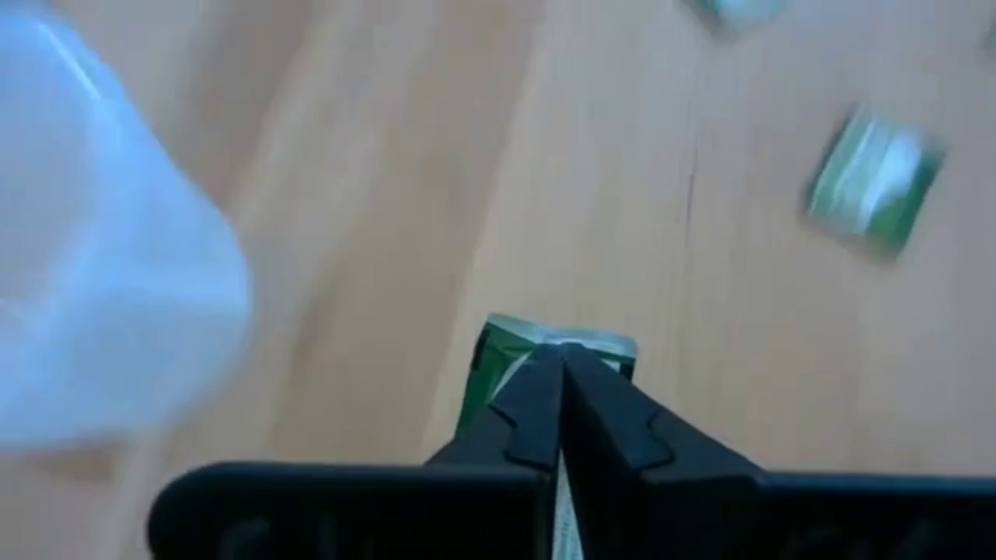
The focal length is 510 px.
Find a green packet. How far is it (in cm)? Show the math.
Position in the image: (880, 170)
Edge pixels: (827, 159), (922, 201)
Span in the image = sqrt((922 - 827)^2 + (201 - 159)^2) = 104 px
Physical span ≈ 4.1 cm
Distance from the camera = focal length * physical span / span in the image = 510 * 4.1 / 104 = 20.1 cm
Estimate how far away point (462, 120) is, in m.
0.220
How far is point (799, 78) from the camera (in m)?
0.227
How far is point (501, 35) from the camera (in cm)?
23.7
